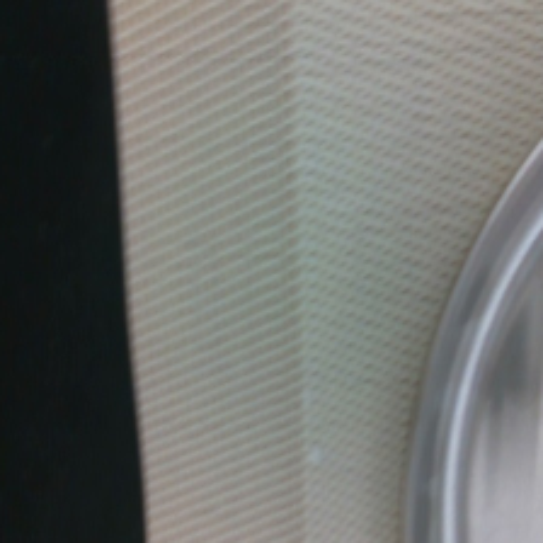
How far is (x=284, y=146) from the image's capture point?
146 millimetres

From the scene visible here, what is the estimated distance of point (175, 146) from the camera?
0.485ft

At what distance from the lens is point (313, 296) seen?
0.151 meters

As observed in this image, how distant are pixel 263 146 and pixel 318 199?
16mm

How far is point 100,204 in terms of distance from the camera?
152 mm

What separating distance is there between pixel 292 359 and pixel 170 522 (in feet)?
0.150

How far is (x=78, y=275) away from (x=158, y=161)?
3.0cm

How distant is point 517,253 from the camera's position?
0.145 metres

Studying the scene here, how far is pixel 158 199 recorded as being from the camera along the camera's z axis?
0.150m

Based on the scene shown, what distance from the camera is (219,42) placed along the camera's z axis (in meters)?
0.144

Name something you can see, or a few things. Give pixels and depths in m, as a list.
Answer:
- black counter [56,267]: 0.155 m

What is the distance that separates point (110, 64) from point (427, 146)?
0.079 m

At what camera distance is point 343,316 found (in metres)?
0.152

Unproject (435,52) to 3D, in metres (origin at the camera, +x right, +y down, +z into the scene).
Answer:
(0.036, -0.035, 0.141)

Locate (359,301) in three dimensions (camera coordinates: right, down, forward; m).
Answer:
(0.020, 0.005, 0.151)
